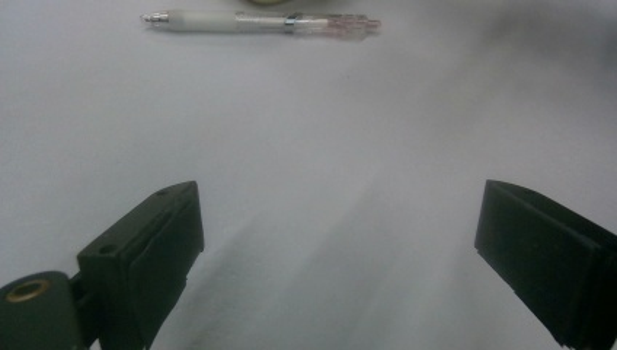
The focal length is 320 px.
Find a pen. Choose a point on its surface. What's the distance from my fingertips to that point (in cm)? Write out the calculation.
Where the fingertips would meet: at (335, 196), depth ~ 11.4 cm
Pen: at (262, 22), depth ~ 19.9 cm
Forward = object depth - fingertip depth = 19.9 - 11.4 = 8.5 cm
Right of the fingertips ~ -3.9 cm
Down from the fingertips ~ -10.4 cm
Straight-line distance = sqrt(forward**2 + right**2 + down**2) = sqrt(8.5**2 + (-3.9)**2 + (-10.4)**2) = 14.0 cm
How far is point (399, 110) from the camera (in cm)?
18.0
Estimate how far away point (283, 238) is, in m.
0.129
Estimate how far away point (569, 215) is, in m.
0.070
